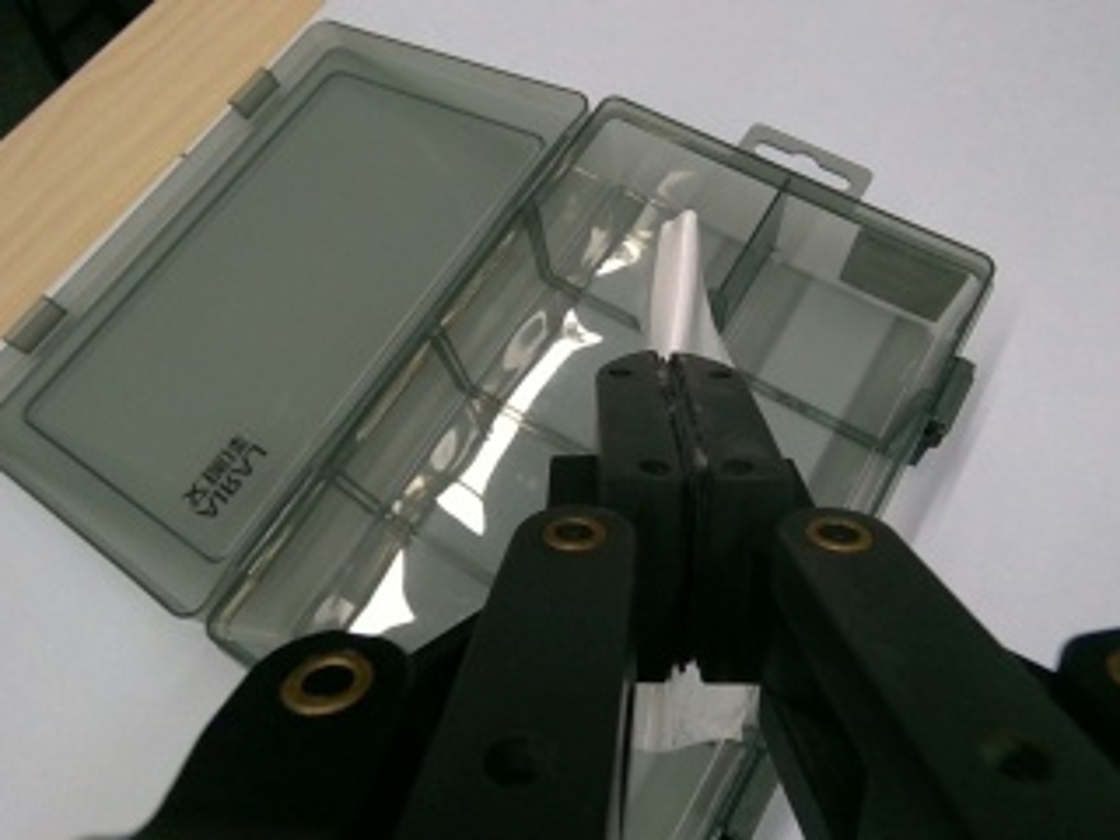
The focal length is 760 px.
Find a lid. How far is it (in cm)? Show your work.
Position in the image: (159, 404)
Edges: (67, 518), (447, 60)
Span in the image = √((447 − 67)² + (518 − 60)²) = 595 px
Physical span ≈ 19.9 cm
Depth = focal length × physical span ÷ span in the image = 760 × 19.9 ÷ 595 = 25.4 cm
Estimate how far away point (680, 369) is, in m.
0.124
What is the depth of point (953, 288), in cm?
22.5
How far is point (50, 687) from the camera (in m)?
0.220
